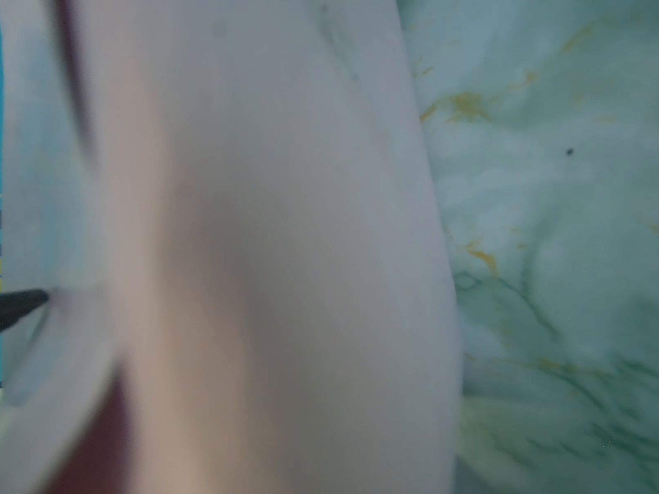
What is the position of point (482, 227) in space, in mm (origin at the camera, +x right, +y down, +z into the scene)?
(44, -5, 74)

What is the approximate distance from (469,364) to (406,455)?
28 mm

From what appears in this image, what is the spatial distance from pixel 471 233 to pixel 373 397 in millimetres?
50

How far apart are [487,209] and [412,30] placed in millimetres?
62

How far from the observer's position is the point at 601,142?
0.056 meters

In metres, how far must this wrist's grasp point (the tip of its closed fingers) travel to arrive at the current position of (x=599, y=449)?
0.064

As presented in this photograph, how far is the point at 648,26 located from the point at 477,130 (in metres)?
0.038

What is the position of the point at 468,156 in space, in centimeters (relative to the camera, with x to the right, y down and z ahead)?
(4.1, -2.5, 7.6)

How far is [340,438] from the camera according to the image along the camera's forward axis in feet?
0.217

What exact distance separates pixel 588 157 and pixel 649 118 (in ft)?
0.041

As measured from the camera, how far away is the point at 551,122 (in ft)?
0.206

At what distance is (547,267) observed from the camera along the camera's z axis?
0.209ft

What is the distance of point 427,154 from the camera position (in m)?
0.085

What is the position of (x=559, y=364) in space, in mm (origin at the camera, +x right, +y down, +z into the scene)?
(57, 27, 62)

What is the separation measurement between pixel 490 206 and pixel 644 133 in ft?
0.112

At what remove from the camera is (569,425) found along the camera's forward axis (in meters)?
0.061

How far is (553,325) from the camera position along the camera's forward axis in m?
0.063

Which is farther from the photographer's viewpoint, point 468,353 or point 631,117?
point 468,353

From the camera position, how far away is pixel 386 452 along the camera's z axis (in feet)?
0.216

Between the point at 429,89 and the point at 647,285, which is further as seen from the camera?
the point at 429,89

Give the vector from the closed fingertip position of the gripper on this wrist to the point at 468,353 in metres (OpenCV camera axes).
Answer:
(0.030, -0.019, -0.018)

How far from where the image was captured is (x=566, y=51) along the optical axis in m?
0.060

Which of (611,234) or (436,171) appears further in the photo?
(436,171)
